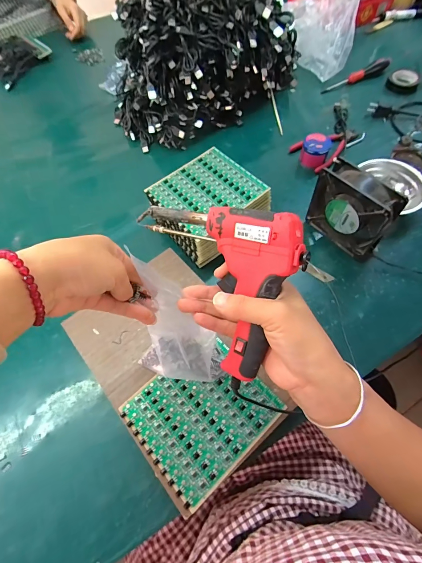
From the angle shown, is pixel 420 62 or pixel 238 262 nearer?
pixel 238 262

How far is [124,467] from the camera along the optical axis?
0.368 metres

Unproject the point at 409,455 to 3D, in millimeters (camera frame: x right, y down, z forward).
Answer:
(162, 143, 242)

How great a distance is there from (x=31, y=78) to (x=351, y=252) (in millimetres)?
970

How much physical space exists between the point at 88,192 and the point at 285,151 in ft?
1.428

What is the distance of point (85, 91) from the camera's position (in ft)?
2.711

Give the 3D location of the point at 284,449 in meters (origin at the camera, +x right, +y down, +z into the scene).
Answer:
(0.118, 0.270, 0.476)

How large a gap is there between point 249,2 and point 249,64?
91 millimetres

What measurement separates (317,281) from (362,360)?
133 mm

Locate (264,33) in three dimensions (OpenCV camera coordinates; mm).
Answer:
(102, -472, 564)

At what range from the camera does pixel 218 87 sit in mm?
616

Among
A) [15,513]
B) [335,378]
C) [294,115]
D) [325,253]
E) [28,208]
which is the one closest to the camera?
[335,378]

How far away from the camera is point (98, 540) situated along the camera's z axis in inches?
13.14

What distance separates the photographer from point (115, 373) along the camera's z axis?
1.292 feet

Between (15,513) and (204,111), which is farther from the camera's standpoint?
(204,111)

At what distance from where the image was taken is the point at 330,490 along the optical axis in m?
0.413

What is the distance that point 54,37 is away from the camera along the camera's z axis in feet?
2.840

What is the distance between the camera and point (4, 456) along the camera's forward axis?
0.382 metres

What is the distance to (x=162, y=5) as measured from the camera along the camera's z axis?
0.547 metres

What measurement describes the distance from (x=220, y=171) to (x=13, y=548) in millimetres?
569

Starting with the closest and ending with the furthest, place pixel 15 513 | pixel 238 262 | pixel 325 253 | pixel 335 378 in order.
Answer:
pixel 335 378 → pixel 238 262 → pixel 15 513 → pixel 325 253

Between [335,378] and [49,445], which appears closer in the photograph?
[335,378]

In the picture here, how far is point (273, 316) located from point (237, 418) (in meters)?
0.192
